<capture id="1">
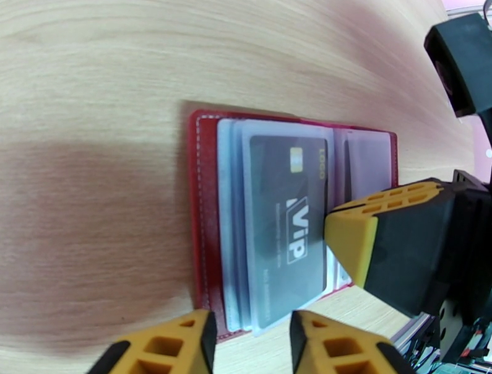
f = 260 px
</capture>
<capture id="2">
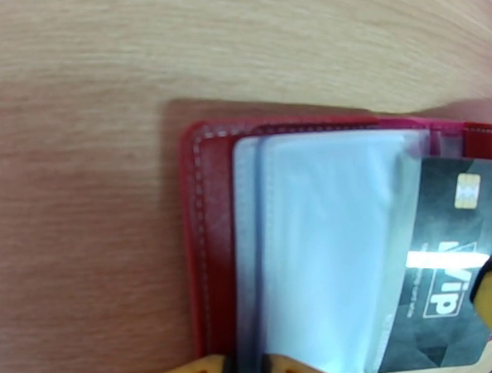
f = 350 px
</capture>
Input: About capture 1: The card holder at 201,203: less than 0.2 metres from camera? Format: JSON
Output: {"answer": true}
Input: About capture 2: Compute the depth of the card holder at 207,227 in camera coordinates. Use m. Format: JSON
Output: {"answer_m": 0.075}
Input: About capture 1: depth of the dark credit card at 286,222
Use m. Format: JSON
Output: {"answer_m": 0.116}
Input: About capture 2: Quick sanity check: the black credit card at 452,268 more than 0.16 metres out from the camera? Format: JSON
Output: {"answer": false}
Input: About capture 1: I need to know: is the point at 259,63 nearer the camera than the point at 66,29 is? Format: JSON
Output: {"answer": false}
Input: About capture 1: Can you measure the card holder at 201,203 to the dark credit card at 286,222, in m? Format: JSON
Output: {"answer_m": 0.039}
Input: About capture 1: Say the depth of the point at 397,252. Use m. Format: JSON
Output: {"answer_m": 0.093}
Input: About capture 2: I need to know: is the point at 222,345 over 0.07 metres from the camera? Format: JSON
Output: {"answer": true}
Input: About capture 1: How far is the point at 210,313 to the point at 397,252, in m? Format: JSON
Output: {"answer_m": 0.079}
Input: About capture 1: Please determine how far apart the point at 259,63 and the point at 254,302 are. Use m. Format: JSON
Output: {"answer_m": 0.111}
